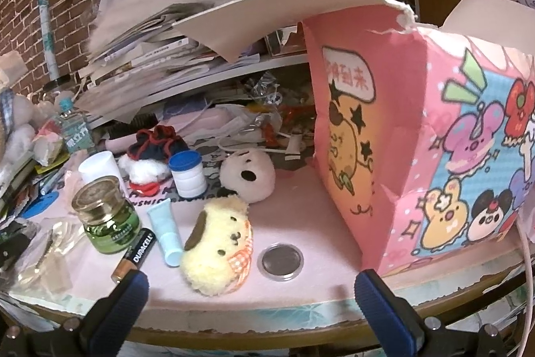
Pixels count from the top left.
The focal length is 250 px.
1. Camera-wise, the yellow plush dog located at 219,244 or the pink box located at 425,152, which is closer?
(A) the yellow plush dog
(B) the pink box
(B) the pink box
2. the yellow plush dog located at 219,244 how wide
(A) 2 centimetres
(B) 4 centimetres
(B) 4 centimetres
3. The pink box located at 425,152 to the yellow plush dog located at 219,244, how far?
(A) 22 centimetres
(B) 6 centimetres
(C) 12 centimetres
(C) 12 centimetres
